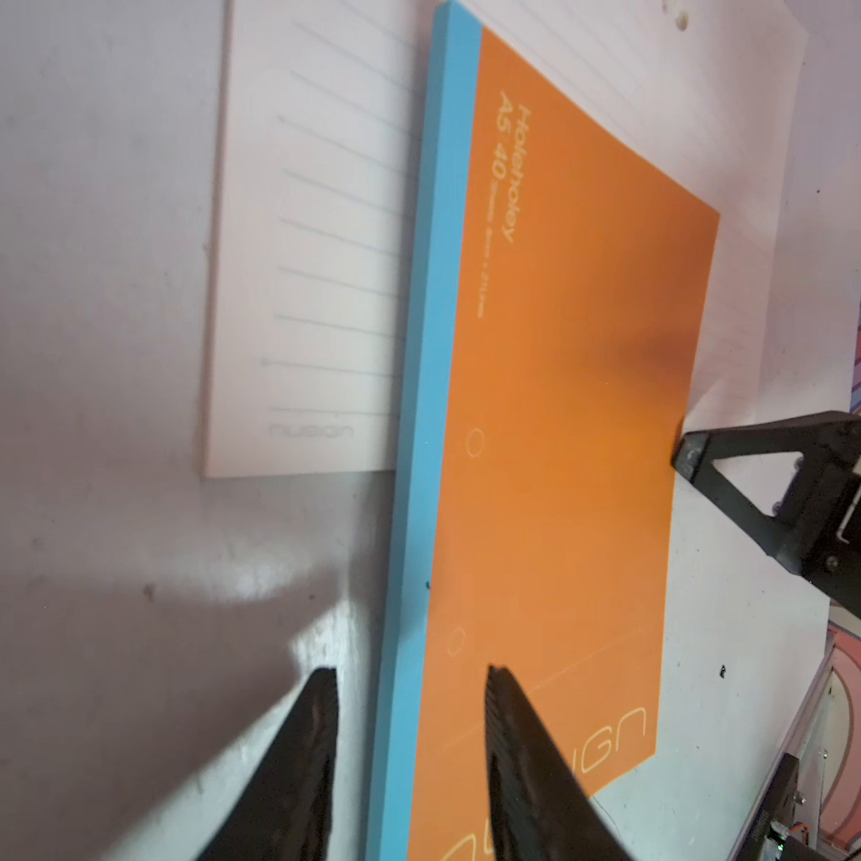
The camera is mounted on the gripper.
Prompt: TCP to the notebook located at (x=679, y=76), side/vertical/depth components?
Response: 9.8 cm right, then 11.5 cm up, then 14.5 cm forward.

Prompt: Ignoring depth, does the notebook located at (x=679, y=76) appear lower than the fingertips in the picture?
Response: No.

